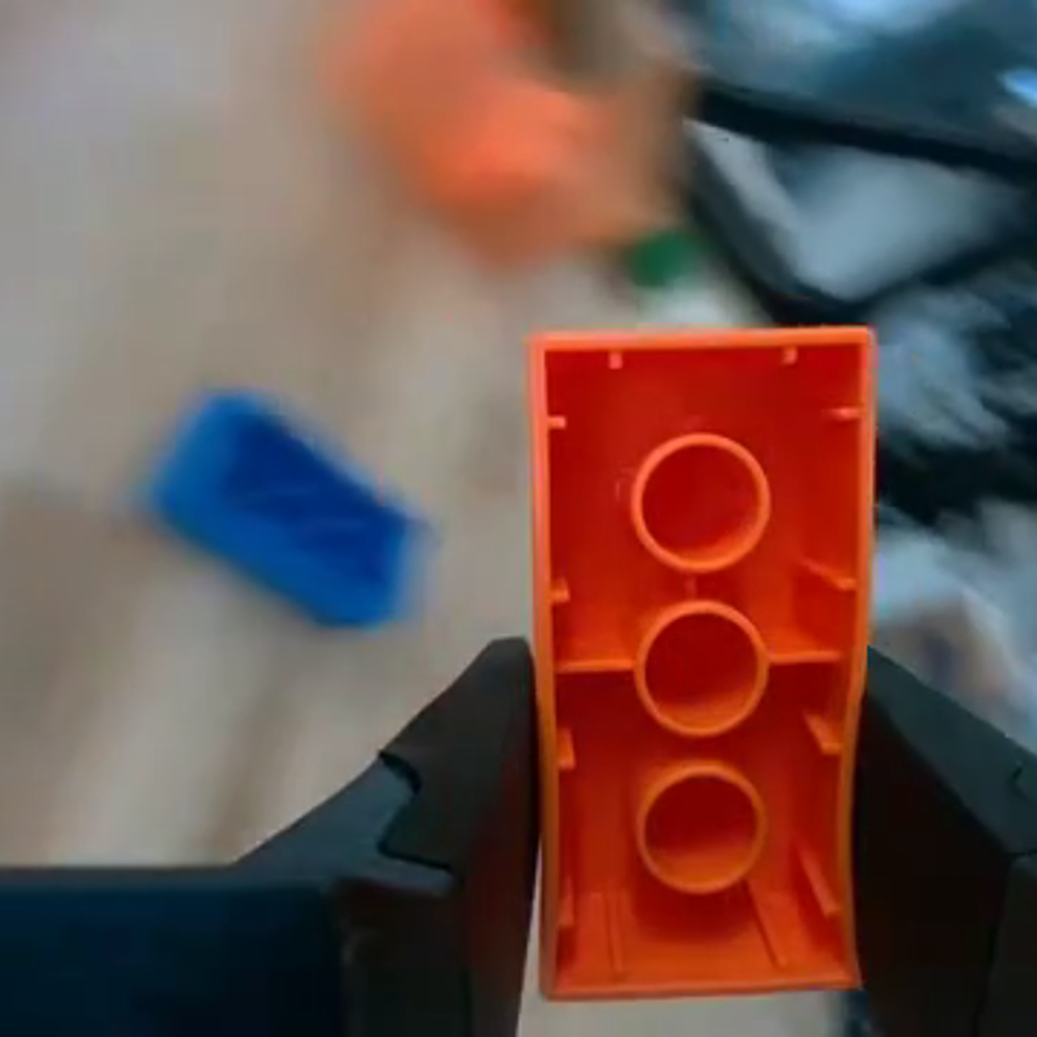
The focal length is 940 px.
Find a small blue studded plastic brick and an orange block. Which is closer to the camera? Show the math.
Small blue studded plastic brick: at (254, 491), depth ~ 22.2 cm
Orange block: at (701, 427), depth ~ 9.2 cm
Comparison: 9.2 < 22.2
Closer to the camera: orange block
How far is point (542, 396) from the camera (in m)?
0.088
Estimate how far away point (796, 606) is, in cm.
9.5
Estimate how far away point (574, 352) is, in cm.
8.9
